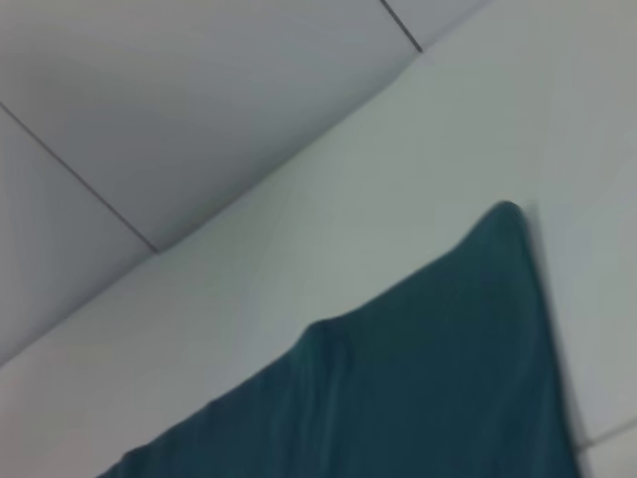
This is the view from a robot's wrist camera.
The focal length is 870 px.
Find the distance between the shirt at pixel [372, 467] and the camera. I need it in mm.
About 450 mm.
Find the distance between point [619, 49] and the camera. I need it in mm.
About 593 mm.
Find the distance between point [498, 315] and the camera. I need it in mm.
About 469 mm.
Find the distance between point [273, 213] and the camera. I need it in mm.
About 847 mm.
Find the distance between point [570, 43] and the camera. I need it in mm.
About 654 mm.
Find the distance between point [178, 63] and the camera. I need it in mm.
About 904 mm.
